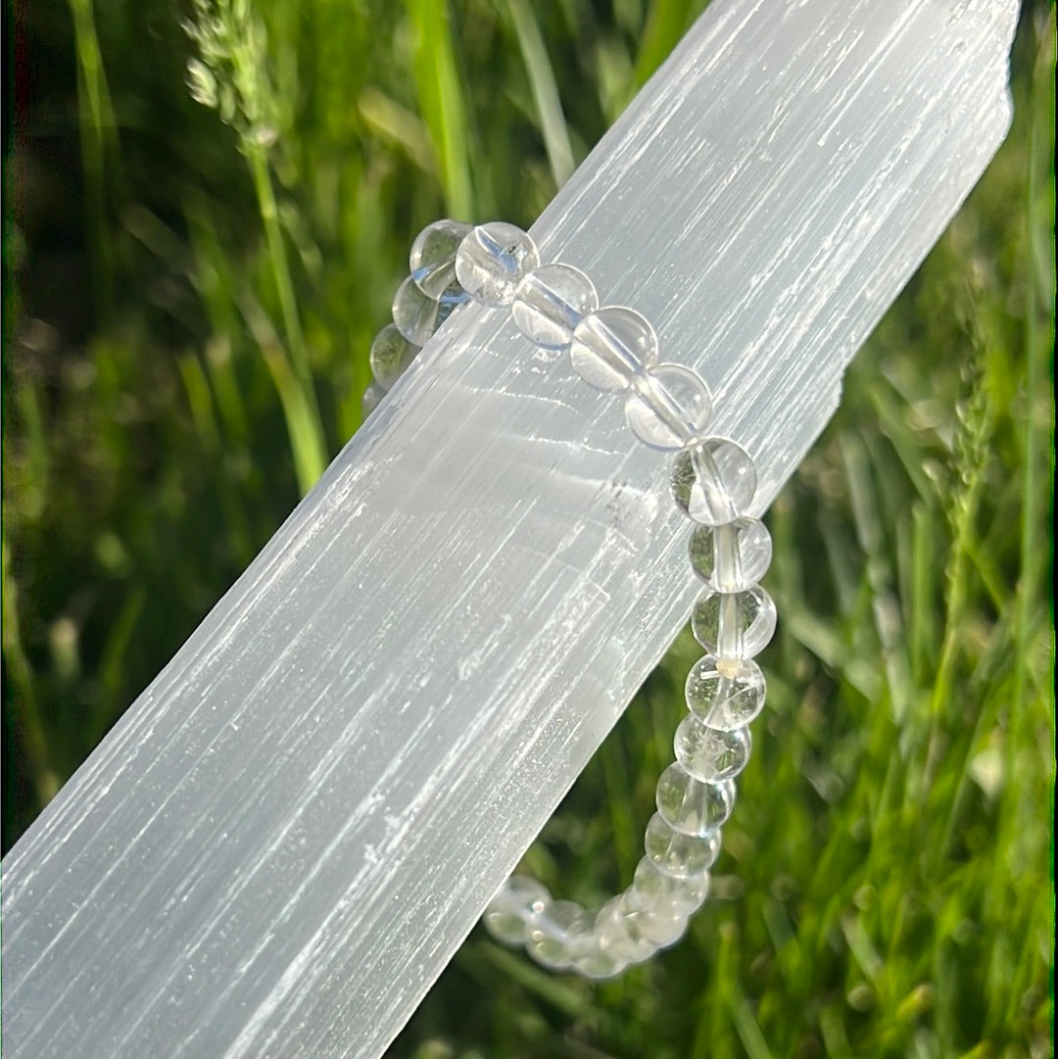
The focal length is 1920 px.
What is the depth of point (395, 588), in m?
0.17
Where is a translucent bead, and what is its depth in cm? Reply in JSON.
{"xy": [668, 407], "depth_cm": 17.1}
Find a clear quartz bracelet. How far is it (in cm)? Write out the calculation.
Location: (714, 559)
Endpoints: (512, 225), (677, 940)
Apparent size = √((677 - 512)² + (940 - 225)²) = 734 px
Actual size ≈ 7.1 cm
Distance = focal length × actual size / apparent size = 1920 × 7.1 / 734 = 18.6 cm
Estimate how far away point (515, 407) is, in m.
0.17
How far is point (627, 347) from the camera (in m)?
0.17
